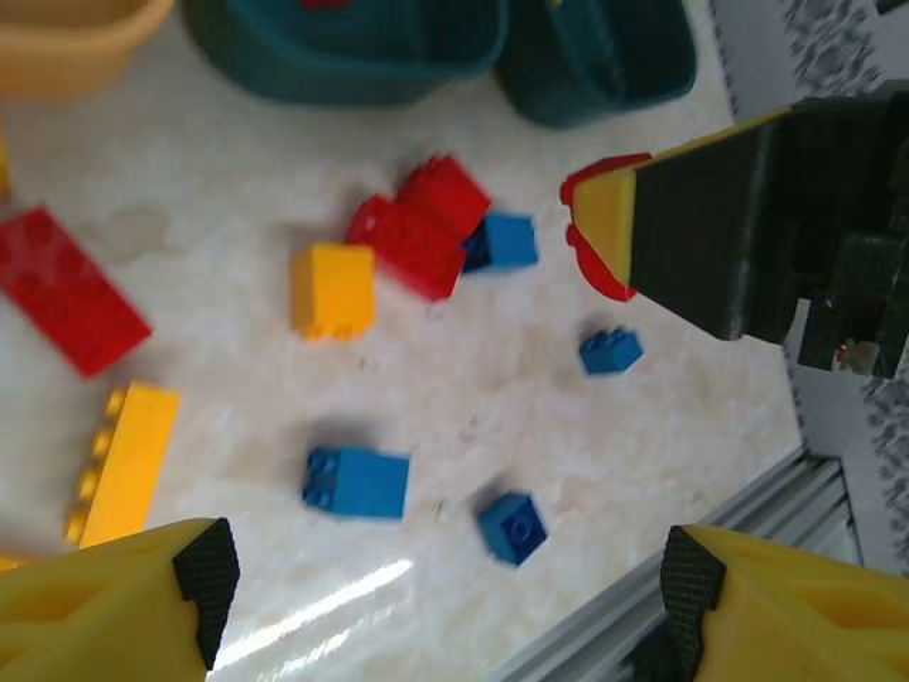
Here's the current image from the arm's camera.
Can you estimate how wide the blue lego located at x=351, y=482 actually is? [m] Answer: 0.030 m.
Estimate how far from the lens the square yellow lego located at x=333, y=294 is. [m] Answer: 0.265 m.
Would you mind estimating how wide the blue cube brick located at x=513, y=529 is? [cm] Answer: 3.7 cm.
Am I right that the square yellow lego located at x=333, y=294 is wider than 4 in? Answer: No.
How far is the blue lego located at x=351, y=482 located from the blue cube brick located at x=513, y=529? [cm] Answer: 11.2 cm.
